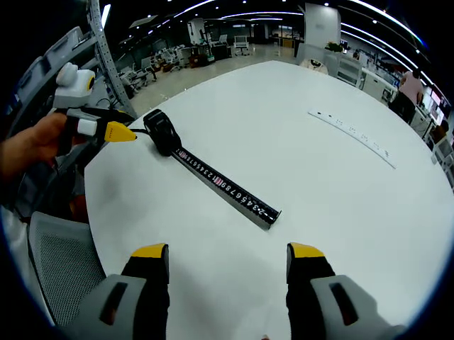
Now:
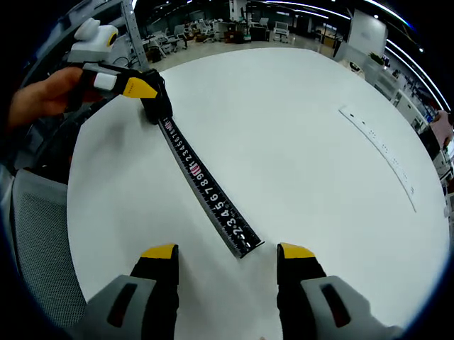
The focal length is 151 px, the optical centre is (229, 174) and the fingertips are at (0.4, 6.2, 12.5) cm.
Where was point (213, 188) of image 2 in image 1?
[236, 189]
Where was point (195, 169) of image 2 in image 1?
[218, 181]
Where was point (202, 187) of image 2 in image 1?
[228, 191]
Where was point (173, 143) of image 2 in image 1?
[193, 167]
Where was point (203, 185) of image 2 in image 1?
[228, 189]
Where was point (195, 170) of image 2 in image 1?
[218, 181]
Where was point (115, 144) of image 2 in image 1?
[129, 177]
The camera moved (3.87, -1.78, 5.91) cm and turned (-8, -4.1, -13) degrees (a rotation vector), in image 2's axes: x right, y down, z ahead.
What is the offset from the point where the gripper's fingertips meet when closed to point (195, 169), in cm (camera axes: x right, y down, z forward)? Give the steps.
Same point in image 1: (218, 181)
Lens distortion: small
Corrected for the turn = (218, 181) rotated by (8, 4.1, 13) degrees = (230, 159)
Shift in x = 230 - 195 = 35 px
Pixels from centre = 230 - 229 = 1 px
Depth = (focal length * move right - pixels from centre * move ahead) / shift = (151 * 3.87 - 1 * 5.91) / 35 = (584.37 - 5.91) / 35 = 578.46 / 35 = 16.5 cm
Right of the camera = (x - centre x) * depth / focal length = (195 - 229) * 16.5 / 151 = -3.7 cm
Down from the camera = (y - centre y) * depth / focal length = (169 - 174) * 16.5 / 151 = -0.5 cm
From the fingertips = (right, down, depth) - fingertips = (-3.7, -0.5, 16.5) - (0.4, 6.2, 12.5) = (-4.1, -6.7, 4.0) cm
Is that point where the fingertips would close? no
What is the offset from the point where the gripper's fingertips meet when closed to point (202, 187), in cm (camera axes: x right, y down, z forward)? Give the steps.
Same point in image 1: (228, 191)
Lens distortion: small
Corrected for the turn = (228, 191) rotated by (8, 4.1, 13) degrees = (237, 171)
Shift in x = 237 - 202 = 35 px
Pixels from centre = 237 - 229 = 8 px
Depth = (focal length * move right - pixels from centre * move ahead) / shift = (151 * 3.87 - 8 * 5.91) / 35 = (584.37 - 47.28) / 35 = 537.09 / 35 = 15.3 cm
Right of the camera = (x - centre x) * depth / focal length = (202 - 229) * 15.3 / 151 = -2.7 cm
Down from the camera = (y - centre y) * depth / focal length = (187 - 174) * 15.3 / 151 = 1.3 cm
From the fingertips = (right, down, depth) - fingertips = (-2.7, 1.3, 15.3) - (0.4, 6.2, 12.5) = (-3.1, -4.9, 2.8) cm
Is that point where the fingertips would close? no
